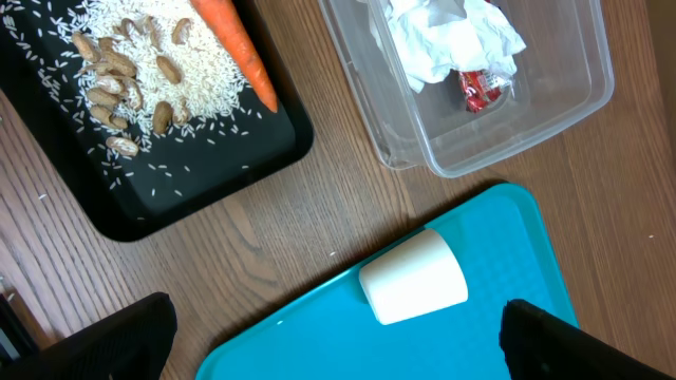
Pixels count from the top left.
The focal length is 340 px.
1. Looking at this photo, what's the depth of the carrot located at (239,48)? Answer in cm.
That's 28.2 cm.
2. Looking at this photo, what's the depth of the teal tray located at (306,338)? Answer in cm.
That's 35.6 cm.
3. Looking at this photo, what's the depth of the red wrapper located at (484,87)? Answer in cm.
That's 34.1 cm.
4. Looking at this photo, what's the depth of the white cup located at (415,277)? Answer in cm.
That's 31.9 cm.
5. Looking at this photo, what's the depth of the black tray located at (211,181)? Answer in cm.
That's 31.4 cm.
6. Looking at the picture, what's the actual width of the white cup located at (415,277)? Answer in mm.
The white cup located at (415,277): about 92 mm.
